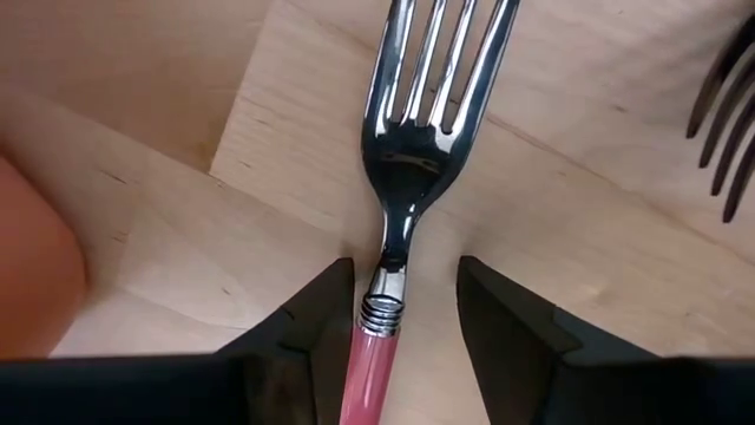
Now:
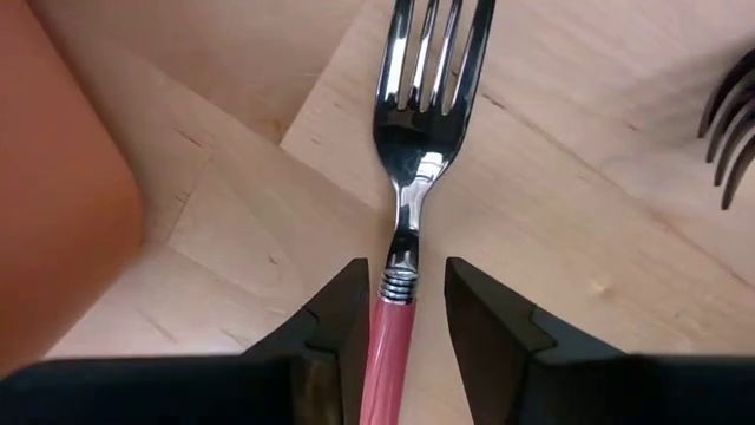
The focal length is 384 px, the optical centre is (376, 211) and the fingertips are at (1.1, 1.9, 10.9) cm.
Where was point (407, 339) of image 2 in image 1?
[387, 373]
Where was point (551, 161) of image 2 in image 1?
[523, 158]
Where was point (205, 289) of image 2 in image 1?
[166, 325]
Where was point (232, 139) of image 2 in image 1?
[157, 172]
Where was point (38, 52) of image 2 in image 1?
out of view
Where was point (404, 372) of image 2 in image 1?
[381, 405]
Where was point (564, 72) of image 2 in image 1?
[527, 52]
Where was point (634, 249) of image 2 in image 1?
[632, 248]
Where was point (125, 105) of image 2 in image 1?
[36, 148]
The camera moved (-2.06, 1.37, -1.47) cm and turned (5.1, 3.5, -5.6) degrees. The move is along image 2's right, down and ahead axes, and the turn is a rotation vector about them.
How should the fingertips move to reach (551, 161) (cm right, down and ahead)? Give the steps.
Match in image 1: (523, 158)
Lens distortion: small
Corrected for the turn = (523, 158) rotated by (-5.1, -3.5, 5.6) degrees = (499, 206)
Shift in x = 499 - 551 = -52 px
Pixels from centre = 499 - 376 = 123 px
Depth = (focal length · move right - pixels from centre · move ahead) / shift = (384 · (-2.06) - 123 · (-1.47)) / (-52) = (-791.04 - (-180.81)) / (-52) = -610.23 / (-52) = 11.7 cm
Right of the camera = (x - centre x) · depth / focal length = (551 - 376) · 11.7 / 384 = 5.3 cm
Down from the camera = (y - centre y) · depth / focal length = (161 - 211) · 11.7 / 384 = -1.5 cm
Offset = (right, down, depth) - fingertips = (5.3, -1.5, 11.7) - (1.1, 1.9, 10.9) = (4.2, -3.4, 0.8) cm
Between the fingers? no
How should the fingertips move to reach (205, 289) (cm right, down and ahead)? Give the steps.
Match in image 1: (166, 325)
Lens distortion: small
Corrected for the turn = (166, 325) rotated by (-5.1, -3.5, 5.6) degrees = (115, 344)
Shift in x = 115 - 205 = -90 px
Pixels from centre = 115 - 376 = -261 px
Depth = (focal length · move right - pixels from centre · move ahead) / shift = (384 · (-2.06) - (-261) · (-1.47)) / (-90) = (-791.04 - 383.67) / (-90) = -1174.71 / (-90) = 13.1 cm
Right of the camera = (x - centre x) · depth / focal length = (205 - 376) · 13.1 / 384 = -5.8 cm
Down from the camera = (y - centre y) · depth / focal length = (289 - 211) · 13.1 / 384 = 2.7 cm
Offset = (right, down, depth) - fingertips = (-5.8, 2.7, 13.1) - (1.1, 1.9, 10.9) = (-6.9, 0.8, 2.2) cm
Between the fingers? no
